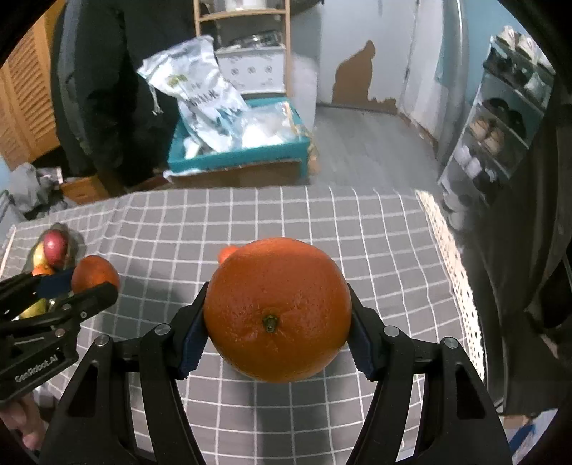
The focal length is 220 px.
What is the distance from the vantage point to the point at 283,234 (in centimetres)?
32.6

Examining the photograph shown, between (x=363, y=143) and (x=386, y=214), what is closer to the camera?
(x=386, y=214)

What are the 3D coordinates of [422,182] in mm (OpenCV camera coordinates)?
(753, -252, 941)

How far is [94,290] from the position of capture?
0.357 feet

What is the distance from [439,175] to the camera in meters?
0.988

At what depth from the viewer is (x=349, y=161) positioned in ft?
3.337

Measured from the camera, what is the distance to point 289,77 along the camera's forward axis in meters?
0.595

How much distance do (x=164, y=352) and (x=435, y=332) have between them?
30.9cm

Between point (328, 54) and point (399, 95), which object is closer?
point (328, 54)

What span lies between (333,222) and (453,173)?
39.65 inches

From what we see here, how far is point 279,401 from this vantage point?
193 millimetres

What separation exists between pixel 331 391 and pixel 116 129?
77.4 cm

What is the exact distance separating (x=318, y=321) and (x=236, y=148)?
514 millimetres

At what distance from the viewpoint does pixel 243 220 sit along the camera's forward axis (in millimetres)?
337

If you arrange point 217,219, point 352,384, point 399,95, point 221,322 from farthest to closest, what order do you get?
point 399,95, point 217,219, point 352,384, point 221,322

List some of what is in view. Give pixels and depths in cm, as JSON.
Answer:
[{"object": "dark orange", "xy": [95, 273], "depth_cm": 11.9}]

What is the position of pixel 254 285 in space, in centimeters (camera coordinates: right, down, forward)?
(-0.8, 1.9, 7.6)

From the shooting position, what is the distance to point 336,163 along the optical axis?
100.3cm
